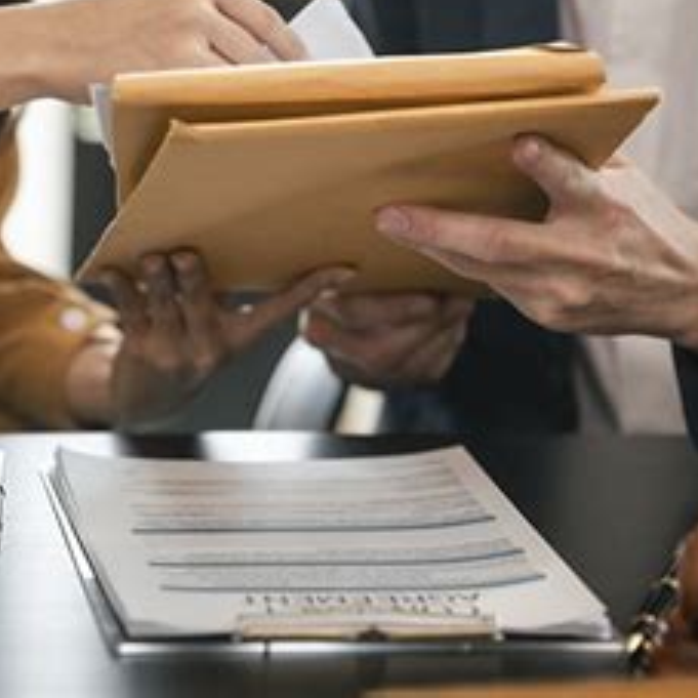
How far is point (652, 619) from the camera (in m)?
0.988
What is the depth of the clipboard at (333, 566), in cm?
94.8
